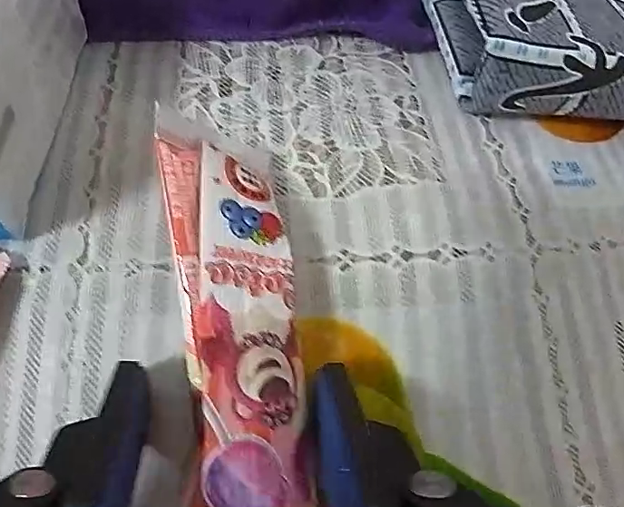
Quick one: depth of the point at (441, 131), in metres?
about 0.169 metres
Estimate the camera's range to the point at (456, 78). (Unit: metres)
about 0.174 metres
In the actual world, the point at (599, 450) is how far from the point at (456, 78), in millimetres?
about 121 millimetres
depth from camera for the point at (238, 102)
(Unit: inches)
about 6.6 inches
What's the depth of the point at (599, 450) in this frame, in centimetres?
about 12.3 centimetres
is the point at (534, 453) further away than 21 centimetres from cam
no
